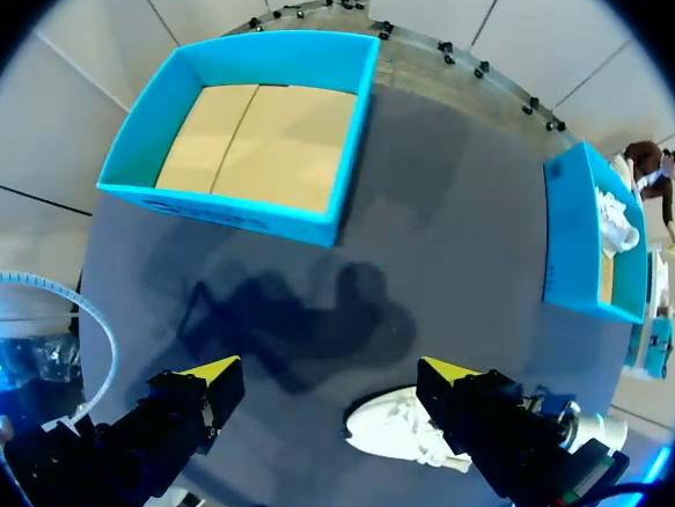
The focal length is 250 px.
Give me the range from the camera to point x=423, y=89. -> 1.281 metres.
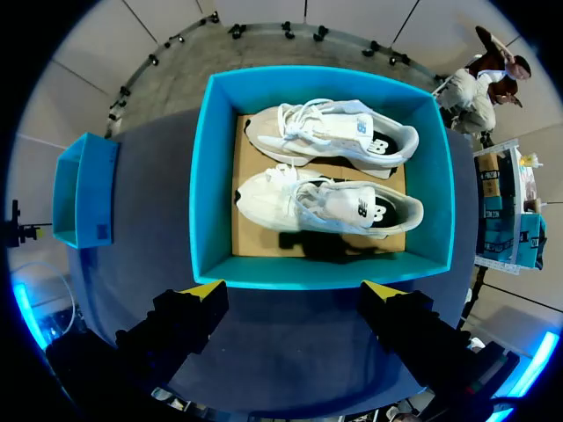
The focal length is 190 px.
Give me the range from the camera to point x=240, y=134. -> 0.335 metres.
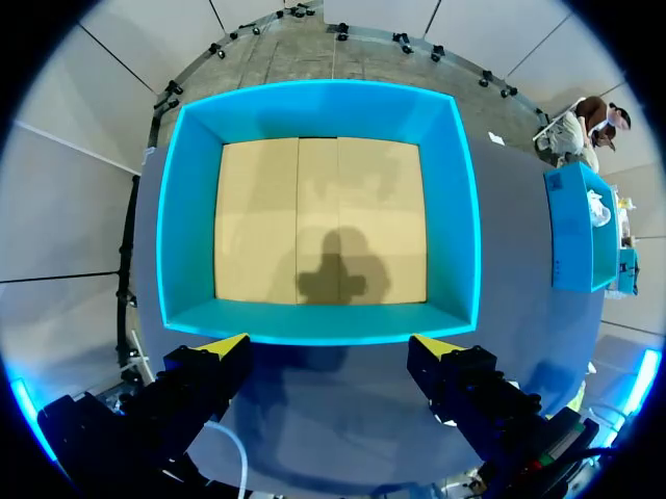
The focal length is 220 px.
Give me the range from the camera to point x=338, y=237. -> 0.340 metres.
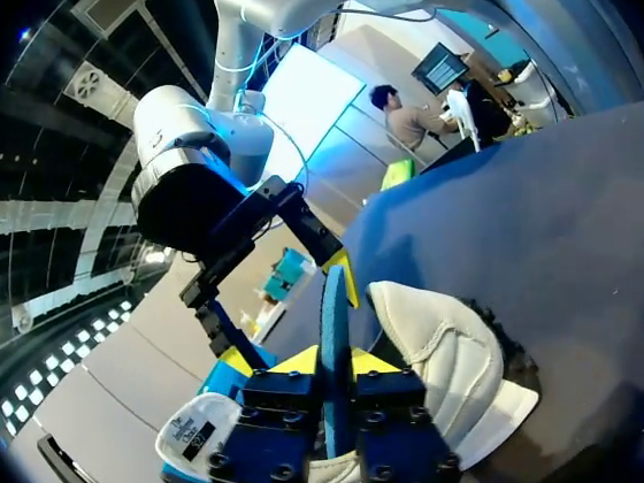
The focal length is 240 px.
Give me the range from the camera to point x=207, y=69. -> 4.473 metres.
